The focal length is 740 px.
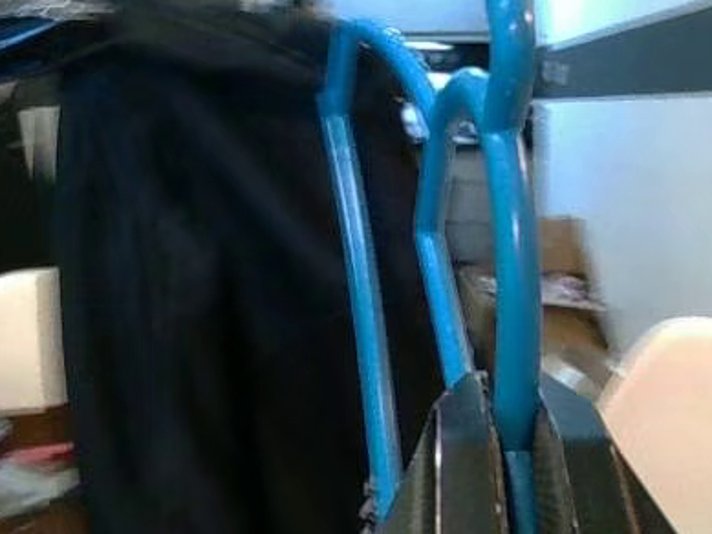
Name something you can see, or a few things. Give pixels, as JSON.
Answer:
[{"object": "blue bar", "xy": [504, 234]}]

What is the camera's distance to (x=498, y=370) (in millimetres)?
86

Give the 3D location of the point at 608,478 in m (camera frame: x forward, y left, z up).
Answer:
(0.072, -0.026, -0.022)

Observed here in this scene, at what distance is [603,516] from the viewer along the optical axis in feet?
0.23

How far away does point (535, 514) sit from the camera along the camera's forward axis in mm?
78

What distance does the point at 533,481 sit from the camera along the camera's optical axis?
0.08 m

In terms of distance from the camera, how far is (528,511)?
7.9 cm

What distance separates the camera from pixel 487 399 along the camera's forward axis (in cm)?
8.8

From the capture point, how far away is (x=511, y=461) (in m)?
0.09

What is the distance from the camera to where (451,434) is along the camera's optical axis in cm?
8.2
